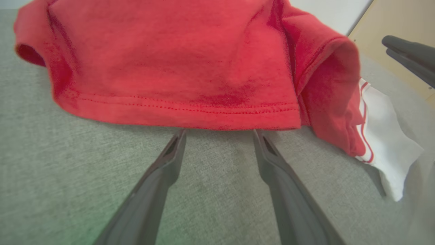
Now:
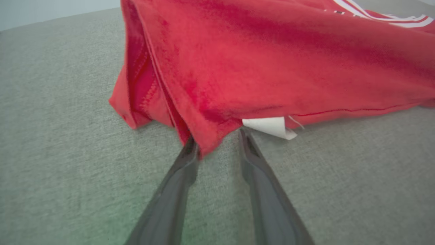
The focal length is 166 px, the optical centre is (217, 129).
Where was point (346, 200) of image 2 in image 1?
out of view
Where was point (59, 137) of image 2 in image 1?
out of view
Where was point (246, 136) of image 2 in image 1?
on the gripper
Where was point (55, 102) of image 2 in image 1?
out of view
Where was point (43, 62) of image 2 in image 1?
out of view
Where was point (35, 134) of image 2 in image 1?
out of view
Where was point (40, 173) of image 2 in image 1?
out of view
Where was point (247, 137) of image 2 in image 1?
on the gripper
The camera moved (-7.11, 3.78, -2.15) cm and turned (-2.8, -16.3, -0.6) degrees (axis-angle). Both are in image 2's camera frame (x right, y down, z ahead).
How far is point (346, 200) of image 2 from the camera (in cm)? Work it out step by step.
Same point in image 1: out of view, so can't triangulate
Depth ≈ 9.7 cm
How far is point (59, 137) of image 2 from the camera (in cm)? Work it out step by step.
Same point in image 1: out of view, so can't triangulate
Depth ≈ 10.9 cm
